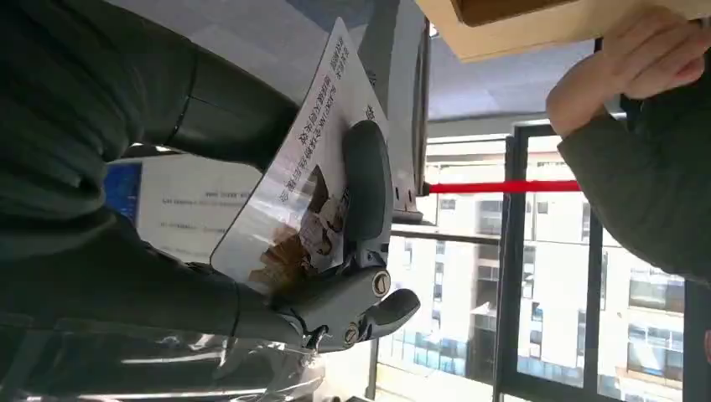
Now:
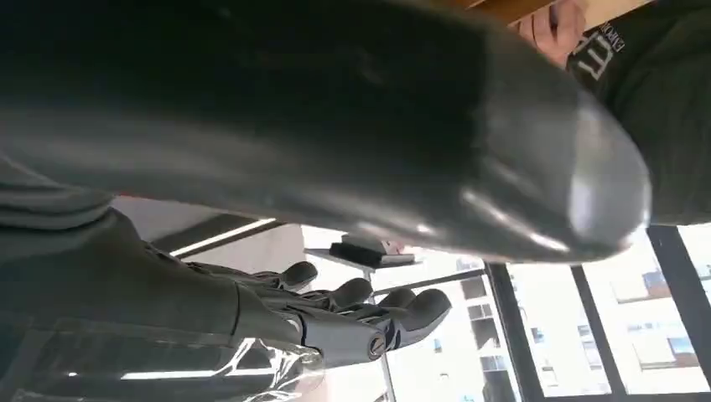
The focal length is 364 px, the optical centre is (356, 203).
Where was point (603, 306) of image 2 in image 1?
[612, 302]
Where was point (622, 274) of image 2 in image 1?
[645, 276]
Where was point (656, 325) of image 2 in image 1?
[660, 334]
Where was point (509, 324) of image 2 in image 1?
[511, 292]
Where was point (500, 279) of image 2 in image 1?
[517, 248]
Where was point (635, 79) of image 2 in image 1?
out of view
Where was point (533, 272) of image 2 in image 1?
[553, 250]
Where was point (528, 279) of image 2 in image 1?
[545, 255]
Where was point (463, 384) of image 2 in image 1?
[449, 332]
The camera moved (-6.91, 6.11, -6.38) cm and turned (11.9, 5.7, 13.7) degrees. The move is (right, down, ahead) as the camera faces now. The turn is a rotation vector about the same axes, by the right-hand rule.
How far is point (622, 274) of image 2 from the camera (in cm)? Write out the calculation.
Match in image 1: (645, 276)
Lens distortion: small
Corrected for the turn = (645, 276) rotated by (-11.9, -5.7, -13.7) degrees = (618, 283)
Disparity in y = 283 - 274 = 9 px, too small to triangulate
Depth by eye: about 293.5 cm
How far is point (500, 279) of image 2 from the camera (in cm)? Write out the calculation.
Match in image 1: (517, 248)
Lens distortion: small
Corrected for the turn = (517, 248) rotated by (-11.9, -5.7, -13.7) degrees = (496, 288)
Disparity in y = 288 - 279 = 9 px, too small to triangulate
Depth by eye: about 329.6 cm
